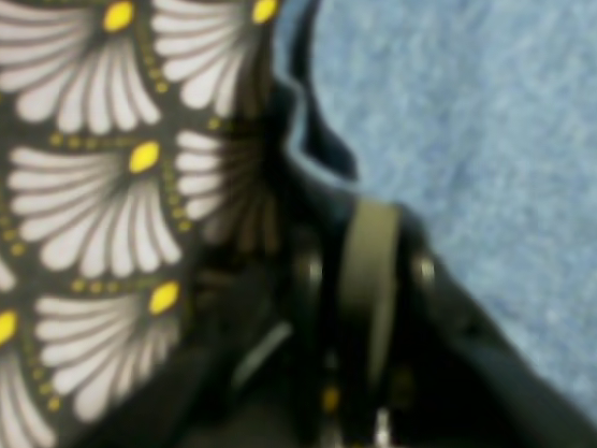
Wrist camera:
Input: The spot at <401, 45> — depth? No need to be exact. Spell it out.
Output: thirteen centimetres
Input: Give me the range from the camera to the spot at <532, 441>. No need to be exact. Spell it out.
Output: six centimetres
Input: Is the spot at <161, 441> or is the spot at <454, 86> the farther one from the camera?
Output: the spot at <454, 86>
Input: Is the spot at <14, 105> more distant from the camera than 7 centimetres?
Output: yes
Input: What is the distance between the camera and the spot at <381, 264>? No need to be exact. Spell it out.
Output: ten centimetres
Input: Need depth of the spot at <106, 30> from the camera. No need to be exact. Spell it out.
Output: eleven centimetres
